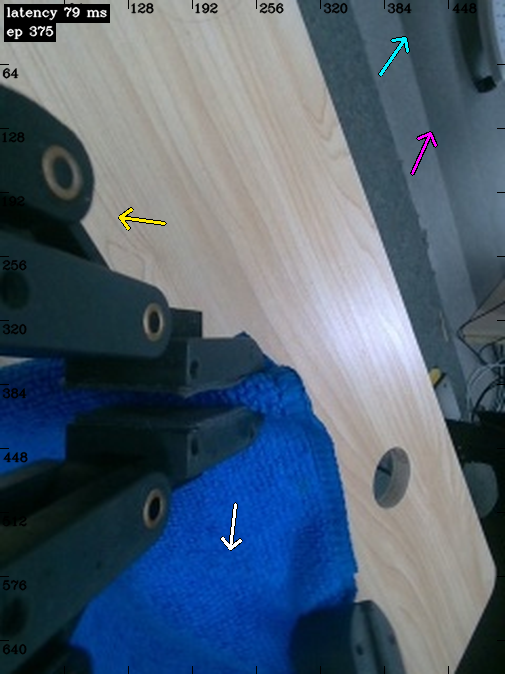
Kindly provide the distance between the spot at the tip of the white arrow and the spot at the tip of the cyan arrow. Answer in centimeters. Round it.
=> 154 cm
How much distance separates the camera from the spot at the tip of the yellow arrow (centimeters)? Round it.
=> 22 cm
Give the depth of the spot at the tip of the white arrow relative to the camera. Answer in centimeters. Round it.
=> 11 cm
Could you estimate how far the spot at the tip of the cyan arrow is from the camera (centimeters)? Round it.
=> 129 cm
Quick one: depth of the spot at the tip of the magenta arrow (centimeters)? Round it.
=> 139 cm
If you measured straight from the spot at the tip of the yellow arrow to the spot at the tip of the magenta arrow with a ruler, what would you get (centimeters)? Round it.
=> 143 cm
